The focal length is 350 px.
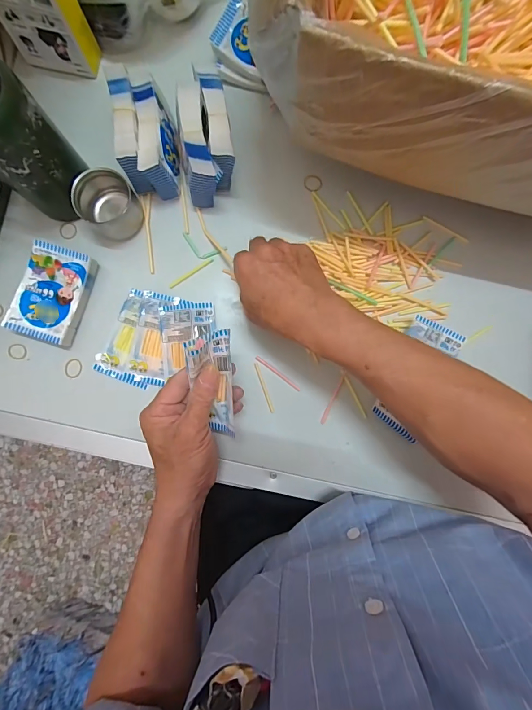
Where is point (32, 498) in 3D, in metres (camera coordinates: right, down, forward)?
(-0.691, 0.425, 1.047)

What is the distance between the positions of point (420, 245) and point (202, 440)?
1.112 feet

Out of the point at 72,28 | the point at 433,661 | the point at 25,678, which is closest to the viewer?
the point at 433,661

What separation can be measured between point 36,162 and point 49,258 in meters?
0.11

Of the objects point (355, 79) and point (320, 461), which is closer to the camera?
point (355, 79)

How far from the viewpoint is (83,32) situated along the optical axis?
15.66 inches

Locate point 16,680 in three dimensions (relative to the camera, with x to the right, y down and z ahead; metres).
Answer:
(-0.588, 0.767, 0.833)

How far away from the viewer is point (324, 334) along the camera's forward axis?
0.30m

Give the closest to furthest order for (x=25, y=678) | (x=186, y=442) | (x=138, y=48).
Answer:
(x=186, y=442)
(x=138, y=48)
(x=25, y=678)

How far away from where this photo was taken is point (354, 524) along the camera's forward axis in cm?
31.8

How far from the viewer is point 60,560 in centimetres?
104.2

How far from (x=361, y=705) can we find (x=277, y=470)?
0.805 feet

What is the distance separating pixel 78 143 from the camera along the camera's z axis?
652 mm

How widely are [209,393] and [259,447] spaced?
0.12 meters

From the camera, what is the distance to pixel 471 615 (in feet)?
0.70

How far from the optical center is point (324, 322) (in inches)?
11.80

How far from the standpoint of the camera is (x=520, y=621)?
0.644ft

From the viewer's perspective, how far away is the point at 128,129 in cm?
36.0

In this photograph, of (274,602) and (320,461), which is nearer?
(274,602)

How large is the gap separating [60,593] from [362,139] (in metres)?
1.34

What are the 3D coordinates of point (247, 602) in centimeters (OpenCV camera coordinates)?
(-1.3, 17.4, 24.9)

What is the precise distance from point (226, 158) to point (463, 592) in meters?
0.42

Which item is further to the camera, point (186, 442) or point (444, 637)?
point (186, 442)
